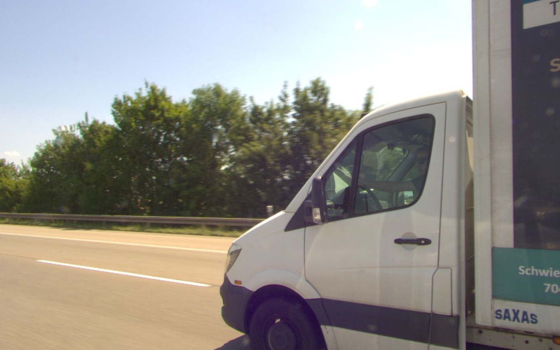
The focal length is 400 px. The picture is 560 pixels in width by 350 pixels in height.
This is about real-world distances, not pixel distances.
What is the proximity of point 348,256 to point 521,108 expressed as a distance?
1512mm

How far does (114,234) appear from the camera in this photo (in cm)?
1918

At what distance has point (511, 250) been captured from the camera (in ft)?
7.48

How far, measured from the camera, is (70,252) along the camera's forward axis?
487 inches

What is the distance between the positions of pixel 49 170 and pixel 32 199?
11.2ft

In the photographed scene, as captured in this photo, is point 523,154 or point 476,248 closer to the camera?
point 476,248

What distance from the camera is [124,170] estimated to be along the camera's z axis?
2735 cm

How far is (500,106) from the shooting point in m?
2.51

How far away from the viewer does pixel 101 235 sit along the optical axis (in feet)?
59.8

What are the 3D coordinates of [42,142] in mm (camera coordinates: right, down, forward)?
(-19511, -2490, 34314)

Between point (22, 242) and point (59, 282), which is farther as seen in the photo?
point (22, 242)

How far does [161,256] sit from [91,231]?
35.6ft

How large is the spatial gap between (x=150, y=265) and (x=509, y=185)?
8596mm

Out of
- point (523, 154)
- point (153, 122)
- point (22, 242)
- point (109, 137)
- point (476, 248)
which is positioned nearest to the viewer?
point (476, 248)

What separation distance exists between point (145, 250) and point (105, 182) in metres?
17.5

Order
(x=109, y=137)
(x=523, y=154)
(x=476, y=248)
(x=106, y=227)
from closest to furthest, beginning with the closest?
(x=476, y=248), (x=523, y=154), (x=106, y=227), (x=109, y=137)

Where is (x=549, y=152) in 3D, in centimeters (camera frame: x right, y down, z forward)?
(162, -13, 229)

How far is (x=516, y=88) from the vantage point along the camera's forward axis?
2.49m

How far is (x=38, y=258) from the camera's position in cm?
1090

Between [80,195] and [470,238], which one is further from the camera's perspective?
[80,195]

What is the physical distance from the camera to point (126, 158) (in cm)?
3140

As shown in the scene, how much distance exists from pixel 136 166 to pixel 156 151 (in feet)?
6.45

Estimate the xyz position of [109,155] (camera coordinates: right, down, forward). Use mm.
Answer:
(-11308, -1194, 27314)
